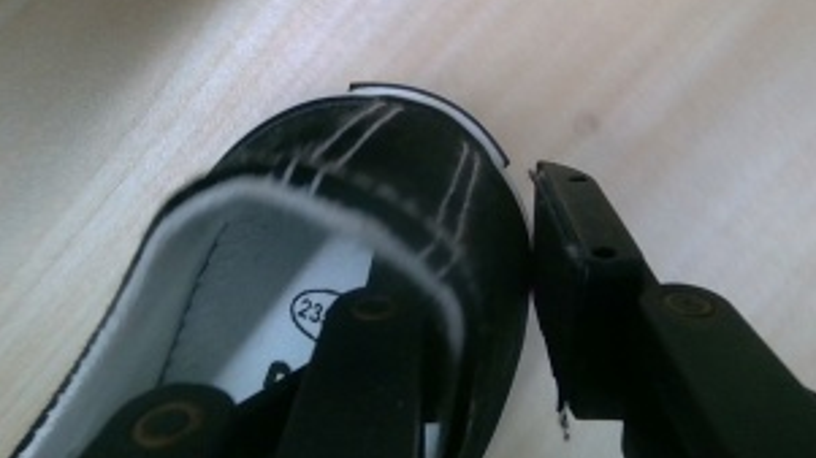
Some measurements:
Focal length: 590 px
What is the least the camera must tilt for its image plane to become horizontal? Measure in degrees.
9 degrees.

